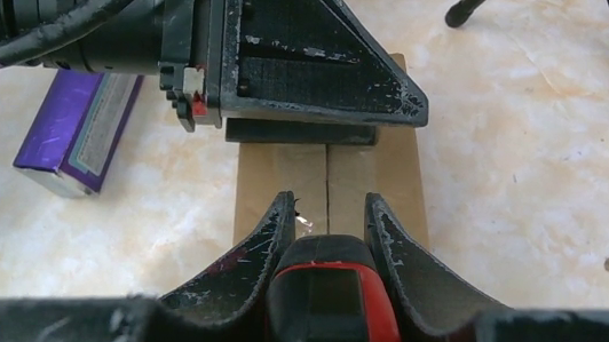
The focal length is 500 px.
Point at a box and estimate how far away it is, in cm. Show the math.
Position in the image: (330, 173)
Endpoints: (237, 182), (421, 188)
Size in the image = √((421 − 237)² + (188 − 182)²) = 184 px
True size ≈ 9.3 cm
Depth = focal length × true size / size in the image = 500 × 9.3 / 184 = 25.3 cm
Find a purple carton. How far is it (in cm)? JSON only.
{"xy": [71, 141], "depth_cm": 36.0}
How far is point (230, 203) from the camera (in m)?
0.38
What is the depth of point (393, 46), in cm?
44.4
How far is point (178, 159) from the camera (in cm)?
40.3
